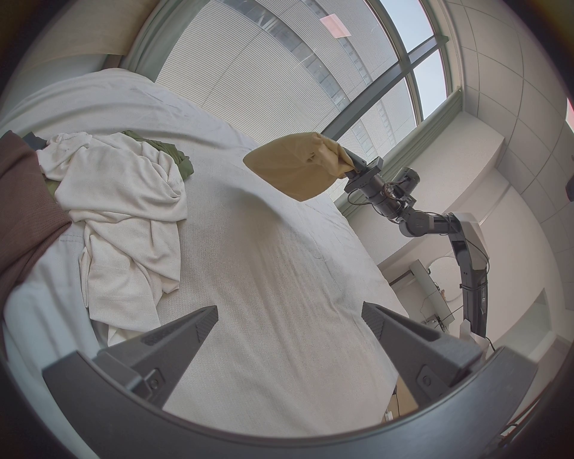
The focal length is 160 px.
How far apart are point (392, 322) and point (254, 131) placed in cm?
131.0

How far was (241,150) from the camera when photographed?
0.600 m

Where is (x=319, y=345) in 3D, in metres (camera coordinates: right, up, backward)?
(0.057, -0.207, -0.235)

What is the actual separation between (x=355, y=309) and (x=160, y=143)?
24.28 inches

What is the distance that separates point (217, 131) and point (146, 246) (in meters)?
0.656

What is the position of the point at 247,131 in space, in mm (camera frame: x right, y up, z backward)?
(-295, 749, -1029)

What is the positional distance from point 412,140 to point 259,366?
2348 millimetres

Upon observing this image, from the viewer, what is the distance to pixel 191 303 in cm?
15.2

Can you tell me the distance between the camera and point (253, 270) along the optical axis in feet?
0.840

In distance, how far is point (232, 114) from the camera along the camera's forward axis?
2.945ft

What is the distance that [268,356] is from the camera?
0.553 ft

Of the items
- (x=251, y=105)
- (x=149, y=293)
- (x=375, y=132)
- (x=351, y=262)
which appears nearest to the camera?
(x=149, y=293)

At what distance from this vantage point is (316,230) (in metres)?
0.588

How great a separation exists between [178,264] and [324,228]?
1.997ft

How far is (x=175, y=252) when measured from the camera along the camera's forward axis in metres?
0.163

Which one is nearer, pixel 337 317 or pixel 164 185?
pixel 164 185

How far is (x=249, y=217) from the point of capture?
0.342 meters

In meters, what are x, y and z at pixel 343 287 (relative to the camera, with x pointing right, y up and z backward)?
(0.166, -0.172, -0.430)

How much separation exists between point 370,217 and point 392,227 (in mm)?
327

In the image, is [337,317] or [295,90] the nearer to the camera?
[337,317]

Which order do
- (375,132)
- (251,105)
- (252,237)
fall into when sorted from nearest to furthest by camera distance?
(252,237)
(251,105)
(375,132)

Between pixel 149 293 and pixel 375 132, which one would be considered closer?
pixel 149 293

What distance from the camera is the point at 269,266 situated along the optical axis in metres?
0.290
